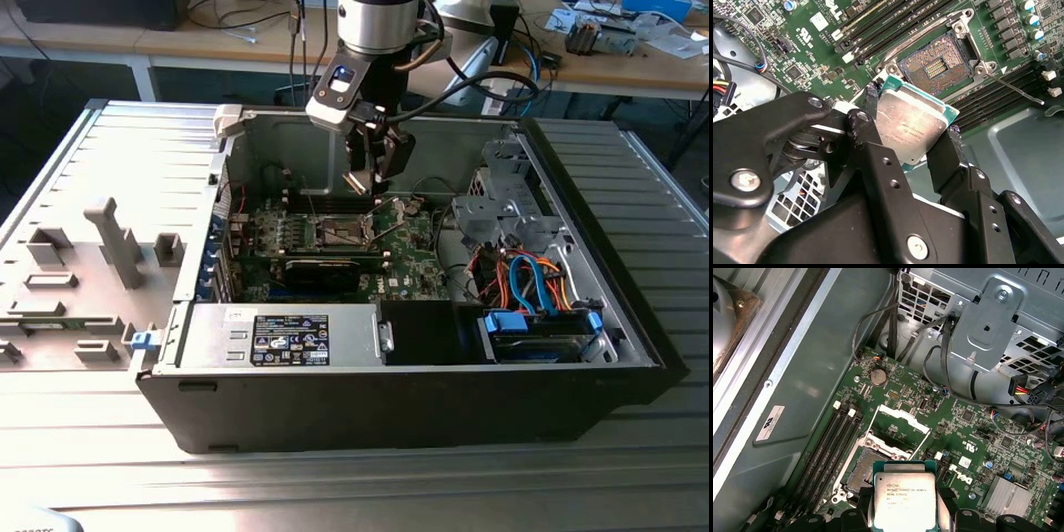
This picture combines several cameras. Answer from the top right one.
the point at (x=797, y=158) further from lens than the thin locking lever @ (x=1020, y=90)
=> no
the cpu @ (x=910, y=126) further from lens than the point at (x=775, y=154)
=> yes
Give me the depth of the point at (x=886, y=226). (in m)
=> 0.067
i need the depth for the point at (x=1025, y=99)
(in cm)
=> 26.9
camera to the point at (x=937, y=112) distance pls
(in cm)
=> 14.5
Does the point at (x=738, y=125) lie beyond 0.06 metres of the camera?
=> yes
